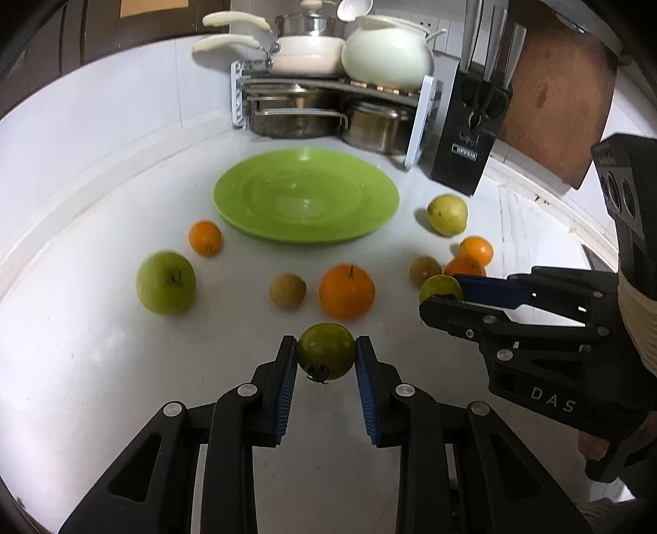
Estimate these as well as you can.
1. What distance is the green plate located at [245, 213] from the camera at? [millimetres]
245 millimetres
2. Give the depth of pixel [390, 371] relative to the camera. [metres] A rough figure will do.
0.09 metres
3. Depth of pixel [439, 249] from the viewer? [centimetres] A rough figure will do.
26 centimetres
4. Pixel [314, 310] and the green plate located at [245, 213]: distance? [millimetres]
127 millimetres
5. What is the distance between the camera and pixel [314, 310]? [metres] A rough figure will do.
0.19 metres
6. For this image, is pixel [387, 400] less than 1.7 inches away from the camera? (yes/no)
no
